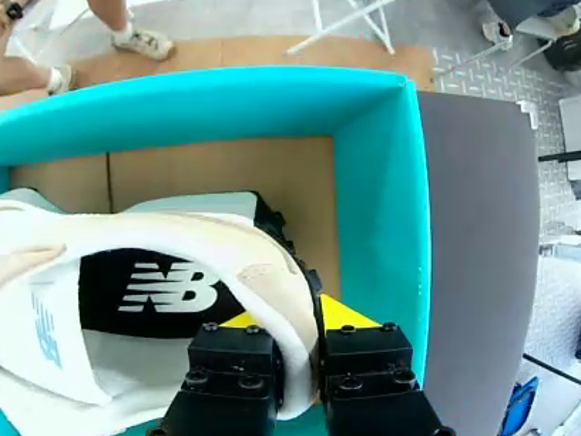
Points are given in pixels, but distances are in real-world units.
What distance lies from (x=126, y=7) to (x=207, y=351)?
102.7cm

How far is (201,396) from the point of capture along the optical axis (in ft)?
0.222

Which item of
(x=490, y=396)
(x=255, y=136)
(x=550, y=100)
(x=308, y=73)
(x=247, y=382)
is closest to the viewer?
(x=247, y=382)

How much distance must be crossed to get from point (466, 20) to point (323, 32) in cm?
91.5

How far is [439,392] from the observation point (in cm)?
32.2

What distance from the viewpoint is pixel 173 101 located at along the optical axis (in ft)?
0.451

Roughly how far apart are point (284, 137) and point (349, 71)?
13.4cm

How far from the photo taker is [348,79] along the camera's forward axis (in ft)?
0.426

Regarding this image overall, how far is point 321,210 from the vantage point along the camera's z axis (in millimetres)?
270

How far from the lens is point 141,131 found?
18.5cm

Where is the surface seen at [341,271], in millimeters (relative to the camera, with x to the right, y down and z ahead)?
(47, 51, 278)

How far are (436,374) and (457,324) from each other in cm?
7.3

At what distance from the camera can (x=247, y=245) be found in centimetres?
9.9

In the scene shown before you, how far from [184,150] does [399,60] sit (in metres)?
1.137

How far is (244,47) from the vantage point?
960 mm

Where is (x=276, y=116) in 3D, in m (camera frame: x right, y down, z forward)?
(-0.009, -0.066, 0.186)

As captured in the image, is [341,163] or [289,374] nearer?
[289,374]

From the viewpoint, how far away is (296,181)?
0.868 ft

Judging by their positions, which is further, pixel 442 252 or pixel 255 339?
pixel 442 252

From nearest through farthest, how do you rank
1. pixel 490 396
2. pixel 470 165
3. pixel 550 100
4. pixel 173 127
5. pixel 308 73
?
pixel 308 73
pixel 173 127
pixel 470 165
pixel 490 396
pixel 550 100

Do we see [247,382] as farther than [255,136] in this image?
No

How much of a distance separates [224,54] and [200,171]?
0.903 metres

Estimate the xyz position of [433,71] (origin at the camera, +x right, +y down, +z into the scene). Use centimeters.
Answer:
(62.5, -62.4, 108.4)
